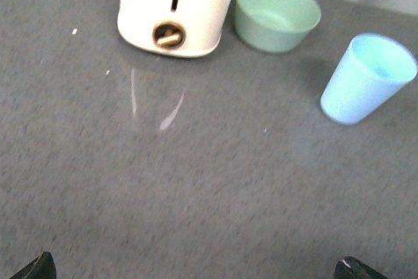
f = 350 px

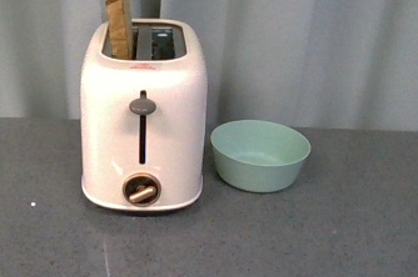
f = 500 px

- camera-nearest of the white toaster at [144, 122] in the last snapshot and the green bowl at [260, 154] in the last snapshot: the white toaster
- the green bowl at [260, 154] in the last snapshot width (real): 0.116 m
